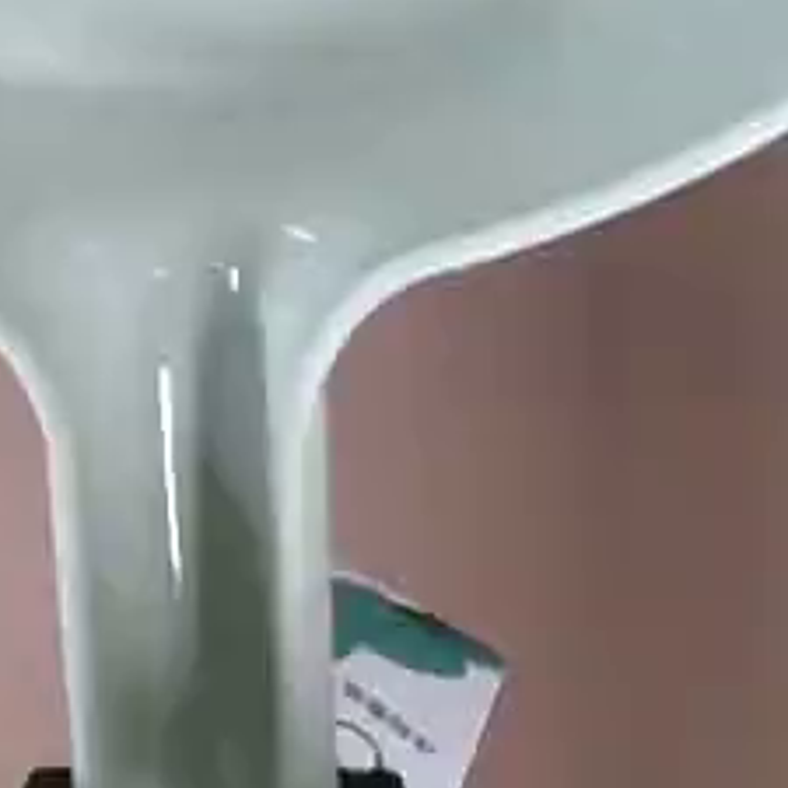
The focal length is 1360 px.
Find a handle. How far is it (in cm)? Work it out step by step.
Pixel: (173, 390)
Endpoints: (75, 725), (330, 715)
Apparent size = √((330 - 75)² + (725 - 715)²) = 255 px
Physical size ≈ 2.8 cm
Depth = focal length · physical size / apparent size = 1360 · 2.8 / 255 = 14.9 cm
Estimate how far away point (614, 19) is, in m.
0.177
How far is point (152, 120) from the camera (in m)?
0.185
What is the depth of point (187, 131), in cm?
18.2
